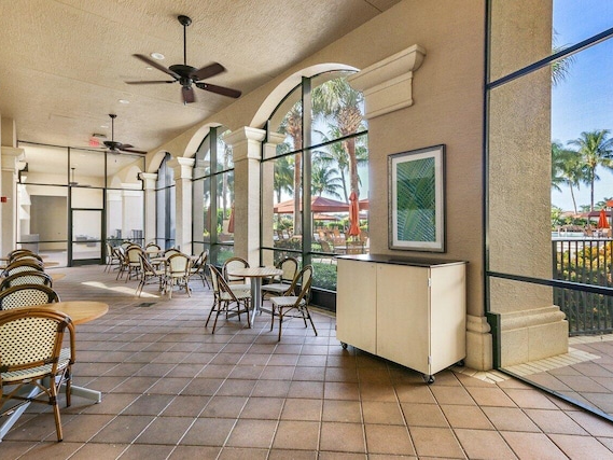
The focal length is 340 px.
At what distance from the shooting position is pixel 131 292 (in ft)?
22.3

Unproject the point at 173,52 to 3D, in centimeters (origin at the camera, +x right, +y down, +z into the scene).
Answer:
(-184, -247, 487)

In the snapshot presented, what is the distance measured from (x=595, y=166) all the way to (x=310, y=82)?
4172mm

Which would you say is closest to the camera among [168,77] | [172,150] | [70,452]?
[70,452]

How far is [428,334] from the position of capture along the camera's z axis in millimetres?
2724

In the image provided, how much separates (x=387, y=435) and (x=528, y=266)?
6.54 feet

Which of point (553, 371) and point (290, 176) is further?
point (290, 176)

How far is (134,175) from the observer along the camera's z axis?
41.3 ft

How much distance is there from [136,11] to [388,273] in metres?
3.96

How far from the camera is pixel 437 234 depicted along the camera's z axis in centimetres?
326

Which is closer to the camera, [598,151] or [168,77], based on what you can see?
[598,151]

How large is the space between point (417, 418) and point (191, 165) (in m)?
8.35

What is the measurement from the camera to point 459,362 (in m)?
3.07

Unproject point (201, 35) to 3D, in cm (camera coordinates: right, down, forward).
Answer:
(-131, -246, 441)

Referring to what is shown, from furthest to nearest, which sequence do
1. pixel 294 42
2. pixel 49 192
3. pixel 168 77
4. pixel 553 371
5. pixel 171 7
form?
pixel 49 192
pixel 168 77
pixel 294 42
pixel 171 7
pixel 553 371

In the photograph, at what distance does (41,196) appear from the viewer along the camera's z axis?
16.7 metres

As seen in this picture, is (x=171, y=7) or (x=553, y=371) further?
(x=171, y=7)

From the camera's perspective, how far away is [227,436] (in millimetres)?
2114

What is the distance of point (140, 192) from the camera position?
12262mm

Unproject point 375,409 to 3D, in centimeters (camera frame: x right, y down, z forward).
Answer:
(48, 125, 238)

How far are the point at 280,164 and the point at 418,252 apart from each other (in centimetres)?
377

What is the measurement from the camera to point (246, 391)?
268cm

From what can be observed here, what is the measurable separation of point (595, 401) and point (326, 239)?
3580 mm
